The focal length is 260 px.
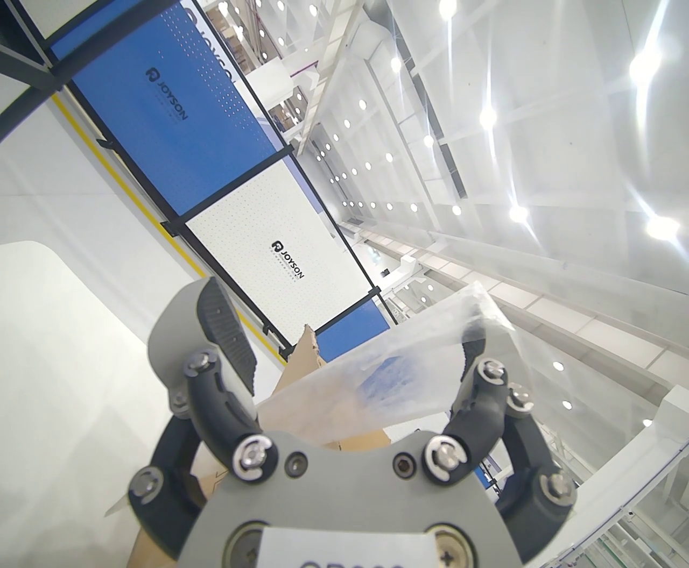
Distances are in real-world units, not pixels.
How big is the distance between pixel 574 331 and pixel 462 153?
6592 millimetres

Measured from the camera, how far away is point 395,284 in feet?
44.259

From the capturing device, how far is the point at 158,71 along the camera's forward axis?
1.648m

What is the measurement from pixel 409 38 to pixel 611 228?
7731 millimetres

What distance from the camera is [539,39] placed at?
4908mm

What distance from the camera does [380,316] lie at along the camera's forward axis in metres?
2.671

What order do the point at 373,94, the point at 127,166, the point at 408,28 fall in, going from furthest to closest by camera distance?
the point at 373,94, the point at 408,28, the point at 127,166

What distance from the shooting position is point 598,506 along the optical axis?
4605mm

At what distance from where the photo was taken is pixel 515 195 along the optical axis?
25.615 ft

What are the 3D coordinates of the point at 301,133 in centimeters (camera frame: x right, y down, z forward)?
(-258.3, -771.6, 1299.1)

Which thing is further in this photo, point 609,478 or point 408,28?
point 408,28

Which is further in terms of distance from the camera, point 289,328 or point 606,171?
point 606,171

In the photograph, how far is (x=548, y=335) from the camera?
8461mm

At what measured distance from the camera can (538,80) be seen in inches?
216.05

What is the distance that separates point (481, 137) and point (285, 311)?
834.6cm

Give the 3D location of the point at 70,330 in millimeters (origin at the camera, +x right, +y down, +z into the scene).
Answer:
(-353, 58, 299)

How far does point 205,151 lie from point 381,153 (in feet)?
37.524
